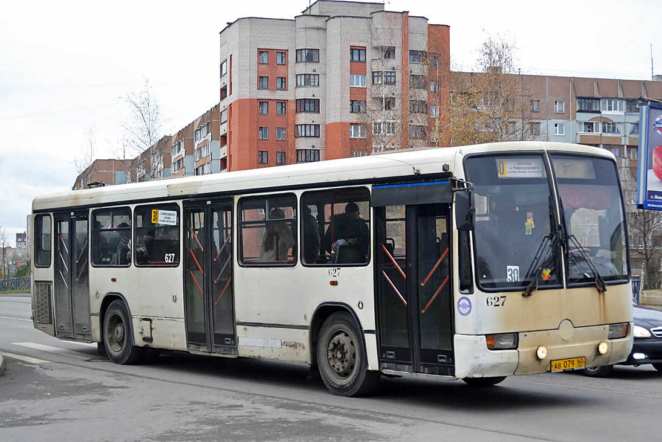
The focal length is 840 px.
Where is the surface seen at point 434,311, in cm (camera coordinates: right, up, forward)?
(117, -102, 941)

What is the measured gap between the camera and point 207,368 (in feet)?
46.5

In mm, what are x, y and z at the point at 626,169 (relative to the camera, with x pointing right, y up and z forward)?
(24399, 4225, 69250)

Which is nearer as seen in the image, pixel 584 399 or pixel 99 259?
pixel 584 399

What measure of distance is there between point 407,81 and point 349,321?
3926cm

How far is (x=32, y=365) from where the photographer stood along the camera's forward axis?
14.7 metres

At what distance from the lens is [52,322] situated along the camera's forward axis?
16.7 metres

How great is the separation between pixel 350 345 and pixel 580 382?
12.1 ft

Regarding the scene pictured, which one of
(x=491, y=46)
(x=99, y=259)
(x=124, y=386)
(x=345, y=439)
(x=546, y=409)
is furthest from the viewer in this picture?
(x=491, y=46)

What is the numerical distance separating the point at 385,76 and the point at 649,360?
125 feet

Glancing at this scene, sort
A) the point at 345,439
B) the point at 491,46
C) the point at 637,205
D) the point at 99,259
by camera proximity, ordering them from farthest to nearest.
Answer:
1. the point at 491,46
2. the point at 637,205
3. the point at 99,259
4. the point at 345,439

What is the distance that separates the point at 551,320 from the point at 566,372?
167 inches

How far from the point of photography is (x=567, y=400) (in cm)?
1006

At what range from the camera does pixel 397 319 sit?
984 centimetres

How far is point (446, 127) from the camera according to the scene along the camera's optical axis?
38.8 meters

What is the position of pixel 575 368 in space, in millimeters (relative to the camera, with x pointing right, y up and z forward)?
(2737, -1650, 9383)

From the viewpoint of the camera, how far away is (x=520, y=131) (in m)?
38.7

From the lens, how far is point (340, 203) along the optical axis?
35.2ft

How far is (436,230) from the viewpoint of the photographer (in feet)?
31.2

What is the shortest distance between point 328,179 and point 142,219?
4.84 metres

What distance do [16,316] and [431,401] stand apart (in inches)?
907

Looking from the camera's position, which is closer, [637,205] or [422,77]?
[637,205]

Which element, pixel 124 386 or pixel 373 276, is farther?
pixel 124 386
